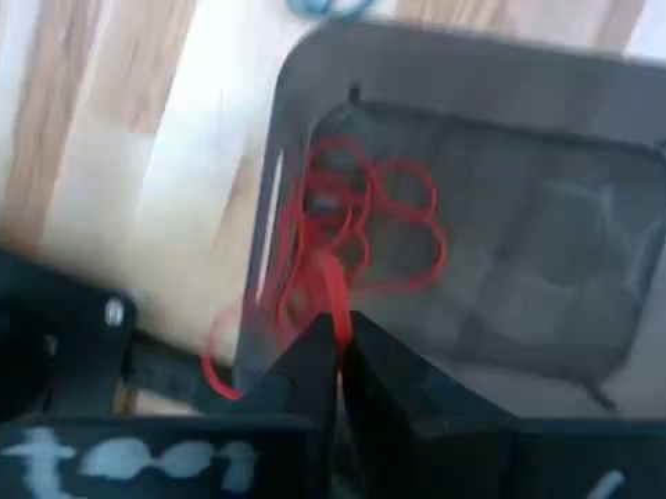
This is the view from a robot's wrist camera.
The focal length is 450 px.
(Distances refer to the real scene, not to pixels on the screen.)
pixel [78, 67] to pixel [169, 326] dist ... 5.4 inches
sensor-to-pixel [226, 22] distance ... 8.3 inches
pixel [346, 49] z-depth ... 8.4 inches
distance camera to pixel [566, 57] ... 8.6 inches
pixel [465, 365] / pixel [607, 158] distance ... 4.8 inches
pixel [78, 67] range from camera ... 8.4 inches
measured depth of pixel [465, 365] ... 9.3 inches
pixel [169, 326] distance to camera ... 9.2 inches
